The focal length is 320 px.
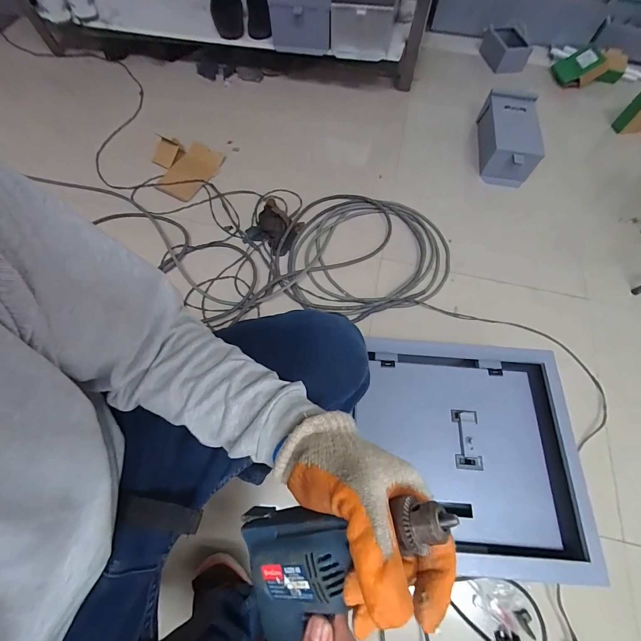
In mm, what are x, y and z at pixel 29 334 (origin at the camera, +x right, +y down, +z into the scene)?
(-164, 8, 178)

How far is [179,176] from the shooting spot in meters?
1.06

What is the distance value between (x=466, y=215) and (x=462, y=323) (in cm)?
53.5

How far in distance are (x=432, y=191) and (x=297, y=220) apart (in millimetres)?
569

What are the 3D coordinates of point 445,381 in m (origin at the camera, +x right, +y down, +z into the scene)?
(0.268, 0.131, 0.676)

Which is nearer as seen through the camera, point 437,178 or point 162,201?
point 162,201

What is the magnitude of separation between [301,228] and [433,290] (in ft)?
1.45

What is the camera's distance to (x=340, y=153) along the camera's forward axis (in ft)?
4.18

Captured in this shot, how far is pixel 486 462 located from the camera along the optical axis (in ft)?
2.01

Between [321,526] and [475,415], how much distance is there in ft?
1.73

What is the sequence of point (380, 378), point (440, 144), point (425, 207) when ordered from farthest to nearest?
point (425, 207), point (440, 144), point (380, 378)

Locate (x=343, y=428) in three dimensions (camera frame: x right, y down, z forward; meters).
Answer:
(0.018, 0.087, 0.256)

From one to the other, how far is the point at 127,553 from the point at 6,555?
118mm

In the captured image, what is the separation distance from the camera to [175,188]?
1036mm

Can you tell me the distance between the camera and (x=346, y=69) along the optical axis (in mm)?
1261

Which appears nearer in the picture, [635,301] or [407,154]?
[635,301]

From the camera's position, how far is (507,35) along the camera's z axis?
139.4 cm

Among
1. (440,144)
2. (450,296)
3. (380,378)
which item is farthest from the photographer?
(440,144)

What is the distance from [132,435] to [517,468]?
66.5cm

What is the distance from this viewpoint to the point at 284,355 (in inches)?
14.51

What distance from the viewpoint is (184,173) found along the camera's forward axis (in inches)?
42.12

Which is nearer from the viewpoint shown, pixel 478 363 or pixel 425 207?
pixel 478 363

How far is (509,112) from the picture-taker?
1130mm
